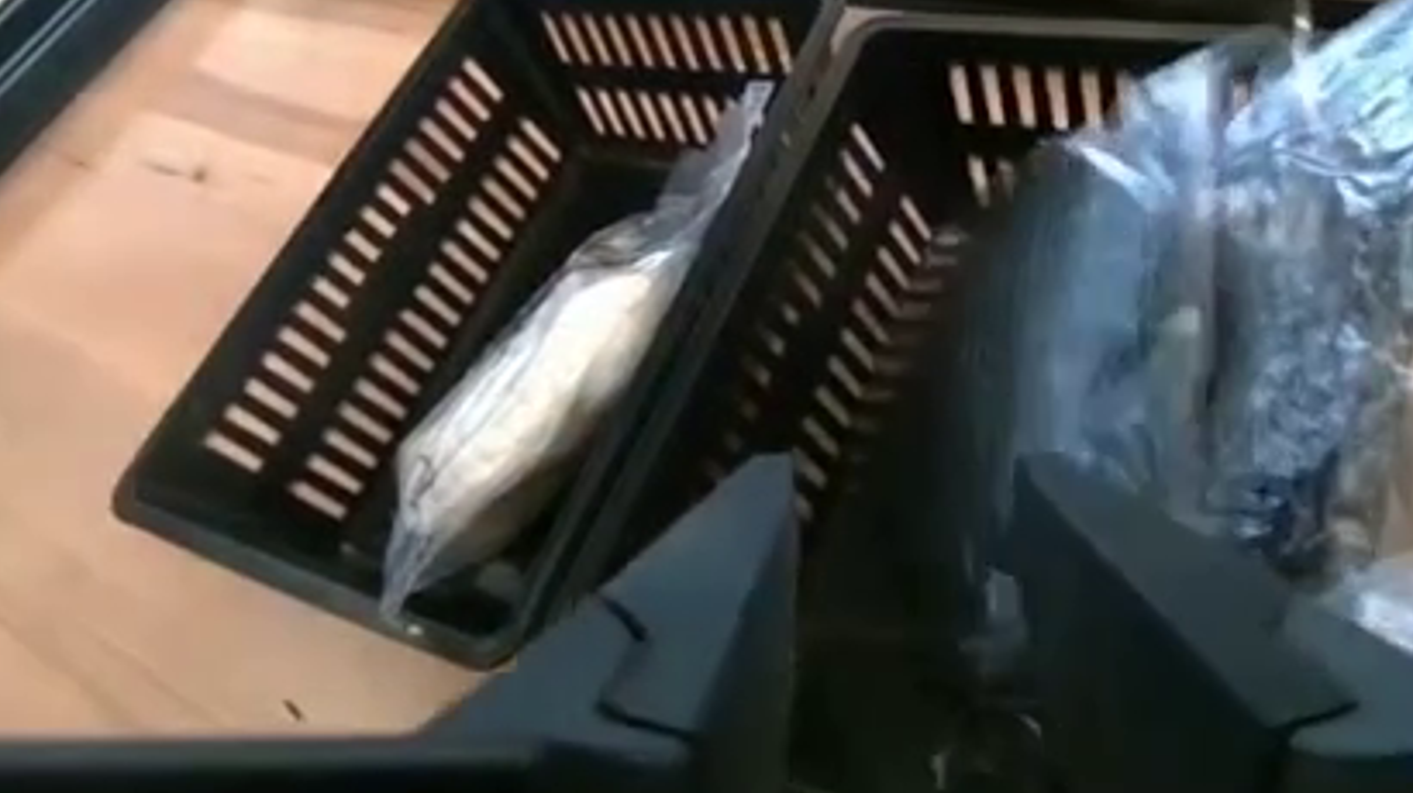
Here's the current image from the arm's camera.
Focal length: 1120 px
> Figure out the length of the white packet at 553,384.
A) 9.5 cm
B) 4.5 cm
A)
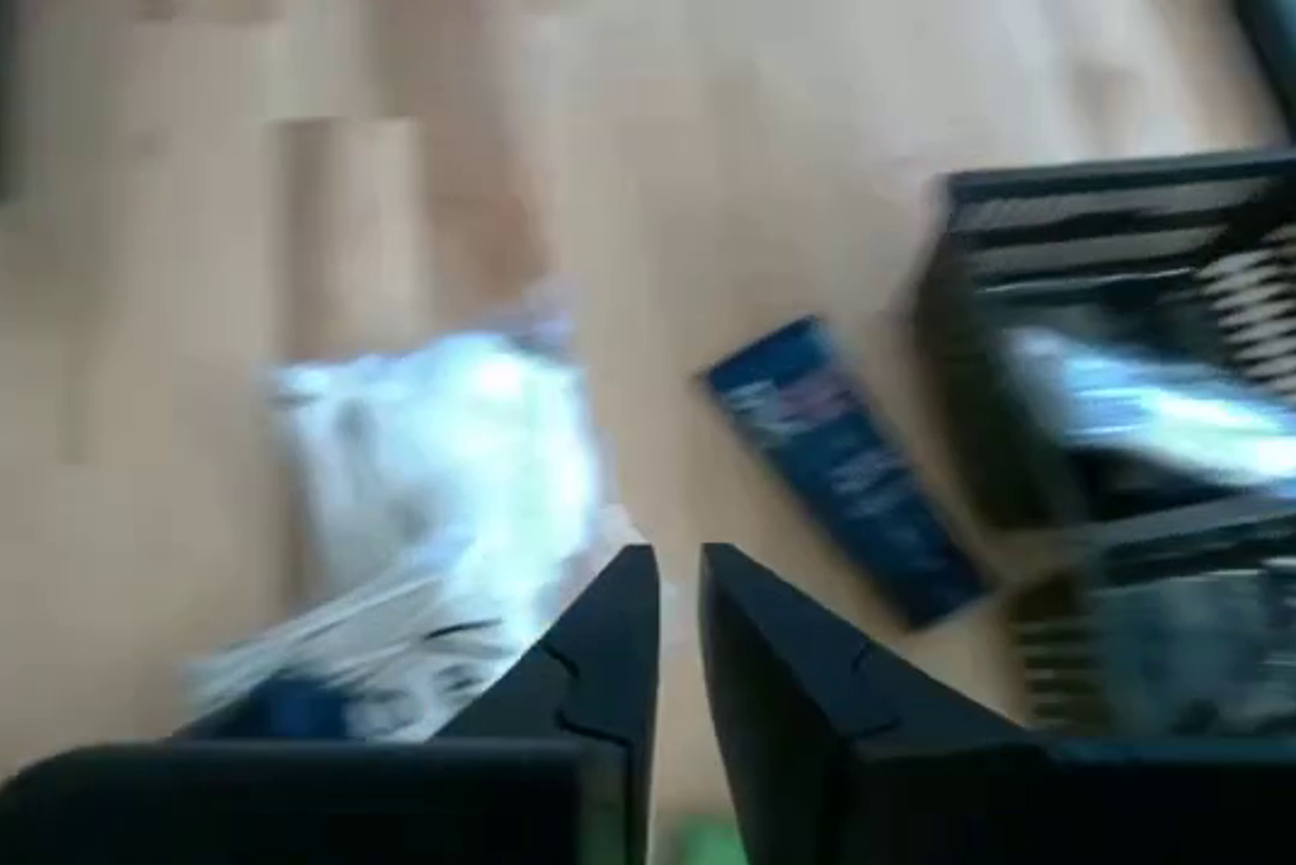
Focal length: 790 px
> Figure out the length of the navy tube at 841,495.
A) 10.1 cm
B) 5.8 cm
A)
